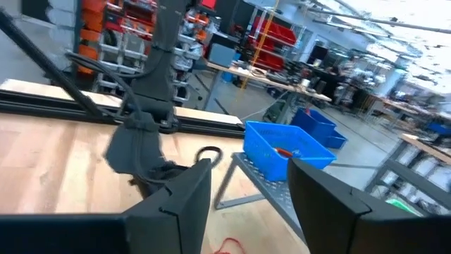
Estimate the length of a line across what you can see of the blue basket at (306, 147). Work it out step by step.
Actual span ≈ 16.8 cm
Opposite edges: (243, 149), (335, 158)
Span in the image = sqrt((335 - 243)^2 + (158 - 149)^2) = 92 px
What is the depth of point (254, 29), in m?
4.493
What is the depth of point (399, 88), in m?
4.831
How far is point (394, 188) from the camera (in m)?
2.546
